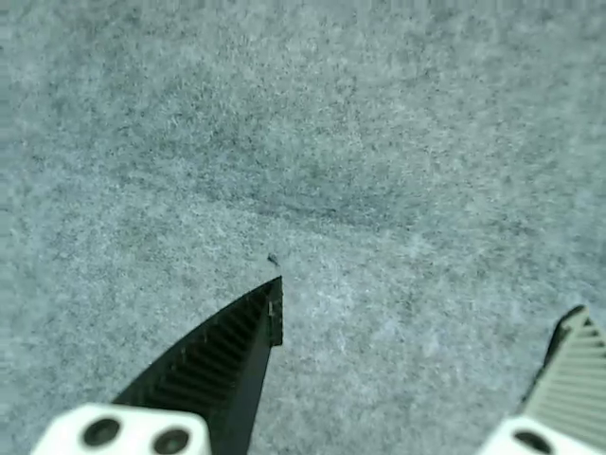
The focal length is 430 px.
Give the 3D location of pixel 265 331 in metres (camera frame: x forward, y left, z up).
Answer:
(0.118, 0.008, -0.029)

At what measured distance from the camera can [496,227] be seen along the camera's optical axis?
15.0cm

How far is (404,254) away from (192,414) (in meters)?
0.097

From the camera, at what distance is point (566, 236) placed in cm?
14.7

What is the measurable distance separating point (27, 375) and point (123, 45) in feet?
0.434

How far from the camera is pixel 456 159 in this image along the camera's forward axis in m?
0.152

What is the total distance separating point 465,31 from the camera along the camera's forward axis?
0.150 meters

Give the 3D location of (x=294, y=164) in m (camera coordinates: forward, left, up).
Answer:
(0.154, 0.001, 0.021)

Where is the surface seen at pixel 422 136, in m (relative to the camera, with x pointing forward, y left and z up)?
(0.152, -0.045, 0.030)

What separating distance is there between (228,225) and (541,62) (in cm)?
12.2

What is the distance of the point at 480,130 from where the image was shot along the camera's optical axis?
0.493 feet

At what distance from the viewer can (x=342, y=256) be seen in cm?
15.5

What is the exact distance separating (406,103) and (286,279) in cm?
7.6

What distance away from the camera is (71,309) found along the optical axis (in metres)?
0.166

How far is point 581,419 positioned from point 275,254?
106mm

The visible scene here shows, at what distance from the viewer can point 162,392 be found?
0.273 ft

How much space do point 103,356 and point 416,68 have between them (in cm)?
15.7

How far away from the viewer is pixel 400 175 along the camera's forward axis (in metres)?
0.153
